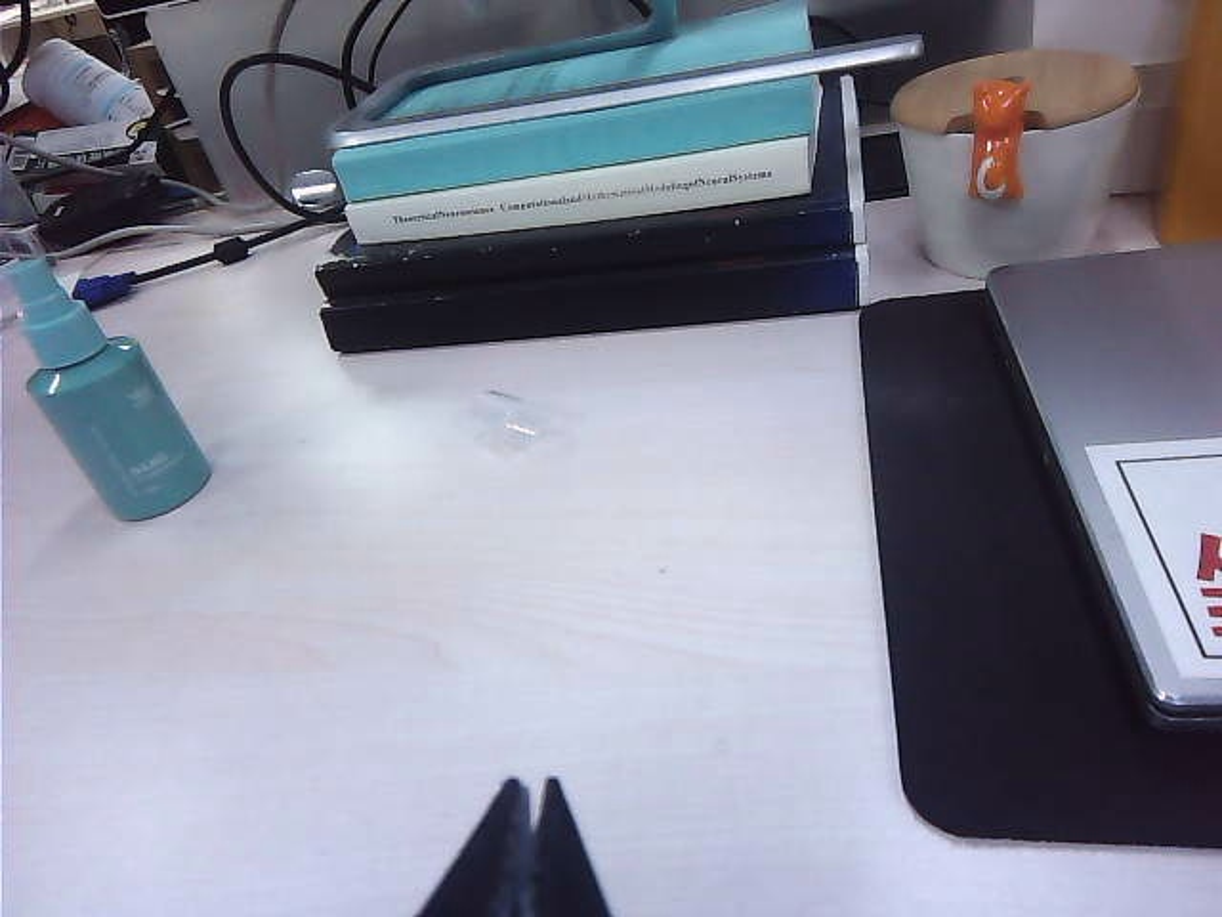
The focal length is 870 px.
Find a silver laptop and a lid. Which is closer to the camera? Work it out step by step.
Silver laptop: pixel (1114, 335), depth ~ 31.8 cm
Lid: pixel (62, 329), depth ~ 35.6 cm
Depths: 31.8 < 35.6
Closer: silver laptop
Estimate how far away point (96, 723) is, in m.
0.294
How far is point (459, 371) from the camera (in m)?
0.449
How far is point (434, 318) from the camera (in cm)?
46.6
